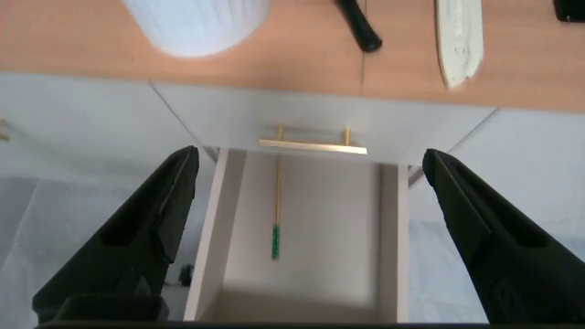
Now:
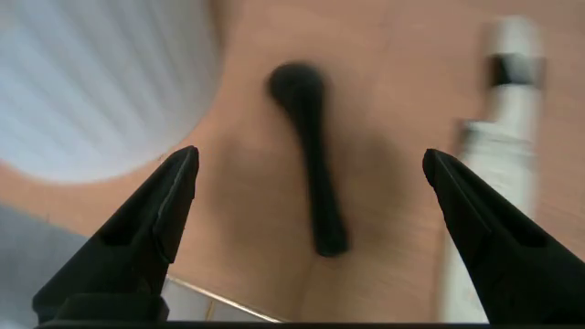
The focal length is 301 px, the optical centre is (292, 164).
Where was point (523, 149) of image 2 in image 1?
out of view
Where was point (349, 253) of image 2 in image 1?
[382, 47]
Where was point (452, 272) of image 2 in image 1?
[446, 40]
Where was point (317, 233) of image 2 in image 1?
[360, 42]
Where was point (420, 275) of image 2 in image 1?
[427, 49]
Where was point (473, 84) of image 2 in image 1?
out of view
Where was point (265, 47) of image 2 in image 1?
out of view
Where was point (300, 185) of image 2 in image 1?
[340, 23]
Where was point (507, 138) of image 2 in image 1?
out of view
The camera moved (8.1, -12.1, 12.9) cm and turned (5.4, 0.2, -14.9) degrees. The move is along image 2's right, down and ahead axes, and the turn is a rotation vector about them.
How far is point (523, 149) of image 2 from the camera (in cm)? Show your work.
Same point in image 1: out of view, so can't triangulate
Depth by eye ≈ 24.0 cm
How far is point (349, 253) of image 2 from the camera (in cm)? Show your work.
Same point in image 1: (382, 47)
Lens distortion: small
Corrected for the turn = (382, 47) rotated by (-5.4, -0.2, 14.9) degrees = (401, 104)
Shift in y = 104 - 253 = -149 px
Pixels from centre = 104 - 164 = -60 px
Depth = (focal length × move down - pixels from centre × move ahead) / shift = (301 × (-12.1) - (-60) × 12.9) / (-149) = (-3642.1 - (-774)) / (-149) = -2868.1 / (-149) = 19.2 cm
